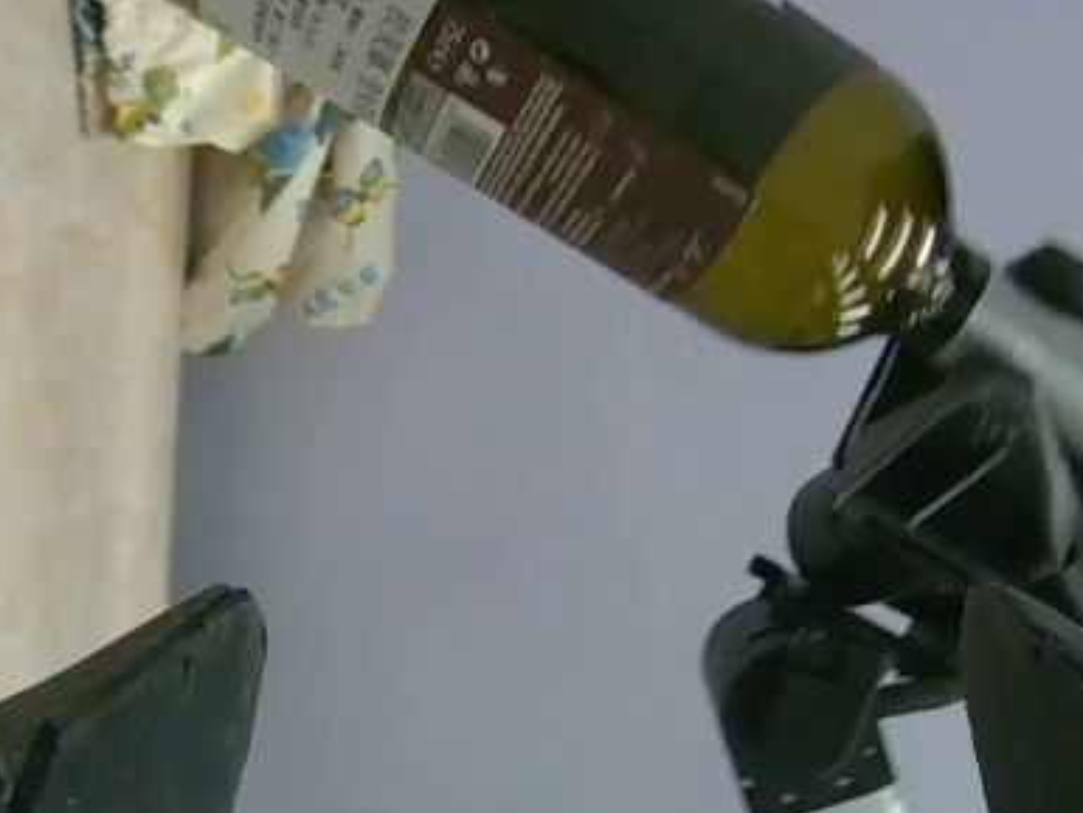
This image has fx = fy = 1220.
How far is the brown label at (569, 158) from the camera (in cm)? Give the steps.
Real span ≈ 8.0 cm
Endpoints: (412, 60), (719, 252)
Apparent span = √((719 − 412)² + (252 − 60)²) = 362 px
Distance = focal length × real span / apparent span = 1220 × 8.0 / 362 = 27.0 cm
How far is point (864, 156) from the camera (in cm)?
27.6
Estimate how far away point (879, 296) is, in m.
0.292
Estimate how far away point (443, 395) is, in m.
0.775
